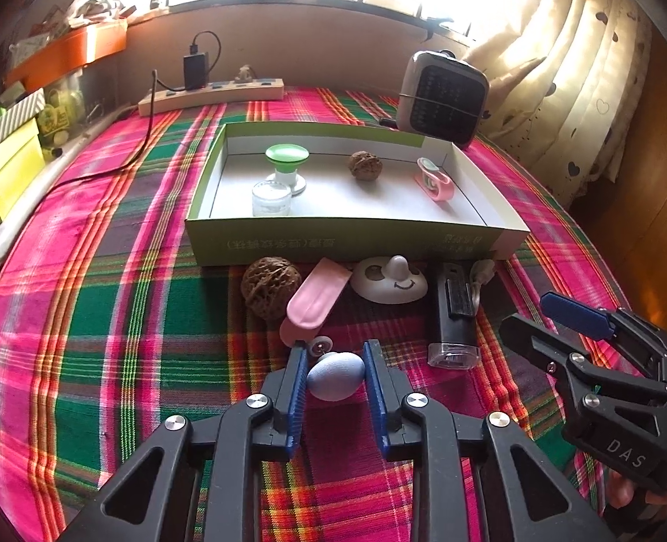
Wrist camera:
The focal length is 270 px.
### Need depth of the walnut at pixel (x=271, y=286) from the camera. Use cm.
Roughly 12.1 centimetres from the viewpoint.

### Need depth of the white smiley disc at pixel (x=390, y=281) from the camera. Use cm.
Roughly 13.9 centimetres from the viewpoint.

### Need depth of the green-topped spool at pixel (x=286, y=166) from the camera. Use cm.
Roughly 18.9 centimetres from the viewpoint.

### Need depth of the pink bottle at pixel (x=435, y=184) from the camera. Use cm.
Roughly 22.8 centimetres from the viewpoint.

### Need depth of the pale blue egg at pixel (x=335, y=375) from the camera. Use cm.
Roughly 10.2 centimetres from the viewpoint.

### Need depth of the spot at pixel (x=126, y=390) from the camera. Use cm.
Roughly 9.8 centimetres from the viewpoint.

